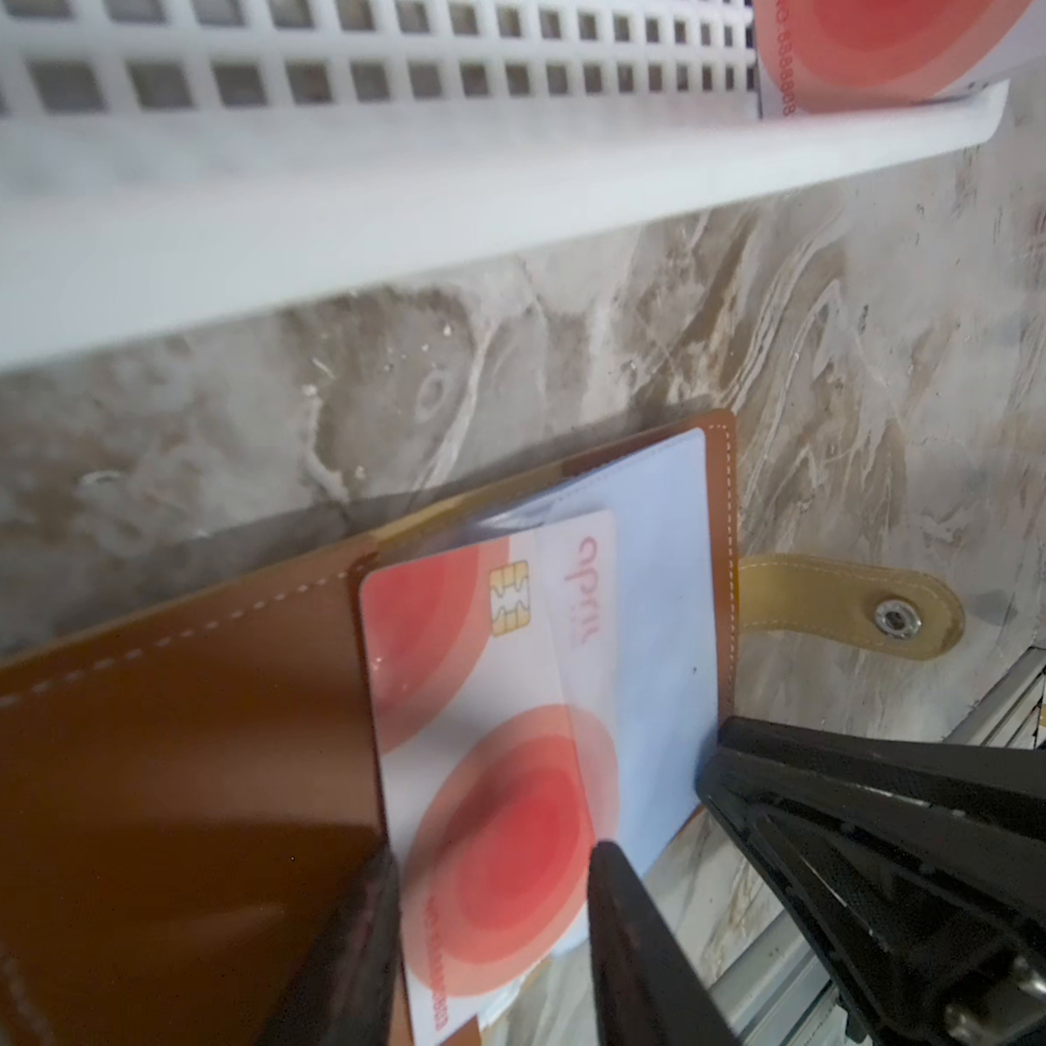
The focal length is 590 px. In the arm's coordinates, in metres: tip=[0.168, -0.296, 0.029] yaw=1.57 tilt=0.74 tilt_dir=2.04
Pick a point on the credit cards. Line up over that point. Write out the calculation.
Credit cards: pixel (484, 690)
Going straight down, the gripper lands at: (448, 853)
Gap right in the image ≈ 0.007 m
Gap up in the image ≈ 0.026 m
Image right, in the arm's axes = (cos(yaw), sin(yaw)) = (cos(1.57), sin(1.57)) = (0.001, 1.000)
Image up, in the arm's axes = (-sin(yaw), cos(yaw)) = (-1.000, 0.001)
Move = gap right × image right + gap up × image up = 0.007 × (0.001, 1.000) + 0.026 × (-1.000, 0.001) = (-0.026, 0.007) m
Target = tip + move = (0.168, -0.296) + (-0.026, 0.007) = (0.142, -0.289) m
Length of the move = √((-0.026)² + 0.007²) = 0.027 m
Already lined up (within 0.02 m)? 0.027 ≥ 0.02, so no
